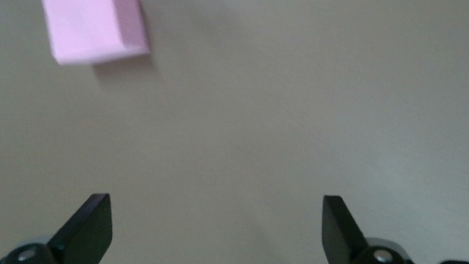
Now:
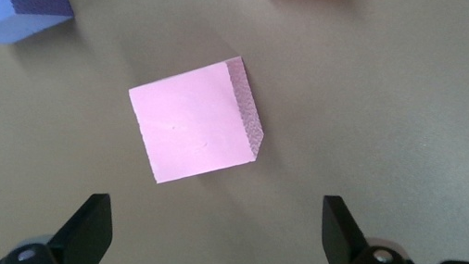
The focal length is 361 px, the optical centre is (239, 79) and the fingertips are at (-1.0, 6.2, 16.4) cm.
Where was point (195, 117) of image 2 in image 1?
[84, 14]
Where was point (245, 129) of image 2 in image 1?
[118, 26]
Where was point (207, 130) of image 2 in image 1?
[92, 23]
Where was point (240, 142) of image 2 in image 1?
[113, 33]
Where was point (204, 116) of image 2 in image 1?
[91, 14]
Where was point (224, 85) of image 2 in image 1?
out of view
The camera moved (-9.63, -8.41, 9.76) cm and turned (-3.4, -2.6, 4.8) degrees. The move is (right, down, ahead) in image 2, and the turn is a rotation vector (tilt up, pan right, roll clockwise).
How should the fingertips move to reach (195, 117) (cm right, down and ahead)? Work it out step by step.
In image 1: (84, 14)
Lens distortion: small
Corrected for the turn = (84, 14) rotated by (3.4, 2.6, -4.8) degrees = (96, 6)
Parallax in y = 6 - 117 = -111 px
Pixels from centre = 6 - 79 = -73 px
Depth = (focal length * move down - pixels from centre * move ahead) / parallax = (361 * (-8.41) - (-73) * 9.76) / (-111) = (-3036.01 - (-712.48)) / (-111) = -2323.53 / (-111) = 20.9 cm
Right of the camera = (x - centre x) * depth / focal length = (195 - 239) * 20.9 / 361 = -2.5 cm
Down from the camera = (y - centre y) * depth / focal length = (117 - 79) * 20.9 / 361 = 2.2 cm
From the fingertips = (right, down, depth) - fingertips = (-2.5, 2.2, 20.9) - (-1.0, 6.2, 16.4) = (-1.5, -4.0, 4.5) cm
Would closing now pinch that exact spot? no
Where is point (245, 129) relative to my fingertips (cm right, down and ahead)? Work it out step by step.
In image 1: (118, 26)
Lens distortion: small
Corrected for the turn = (118, 26) rotated by (3.4, 2.6, -4.8) degrees = (130, 14)
Parallax in x = 130 - 245 = -115 px
Pixels from centre = 130 - 239 = -109 px
Depth = (focal length * move right - pixels from centre * move ahead) / parallax = (361 * (-9.63) - (-109) * 9.76) / (-115) = (-3476.43 - (-1063.84)) / (-115) = -2412.59 / (-115) = 21.0 cm
Right of the camera = (x - centre x) * depth / focal length = (245 - 239) * 21.0 / 361 = 0.3 cm
Down from the camera = (y - centre y) * depth / focal length = (129 - 79) * 21.0 / 361 = 2.9 cm
From the fingertips = (right, down, depth) - fingertips = (0.3, 2.9, 21.0) - (-1.0, 6.2, 16.4) = (1.3, -3.3, 4.6) cm
Would closing now pinch that exact spot? no
